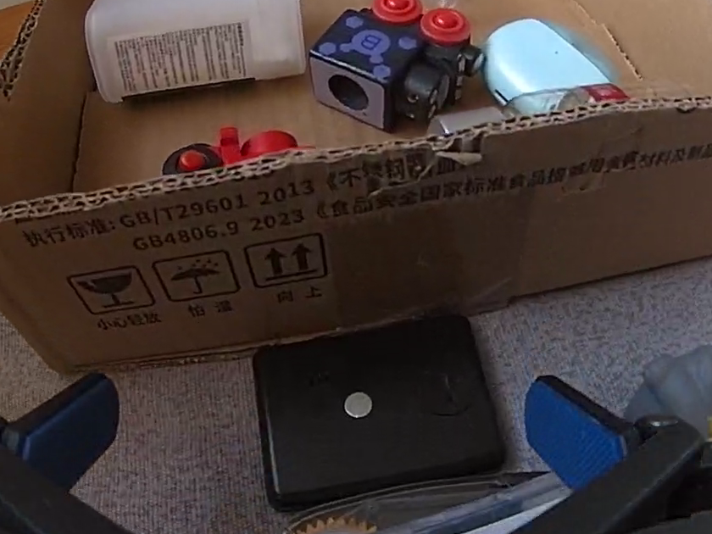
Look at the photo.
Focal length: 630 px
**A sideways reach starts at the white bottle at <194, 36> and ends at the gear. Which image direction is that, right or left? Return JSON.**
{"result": "right"}

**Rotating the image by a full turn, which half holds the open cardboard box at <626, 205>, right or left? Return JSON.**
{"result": "right"}

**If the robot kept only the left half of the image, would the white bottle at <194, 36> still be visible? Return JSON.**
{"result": "yes"}

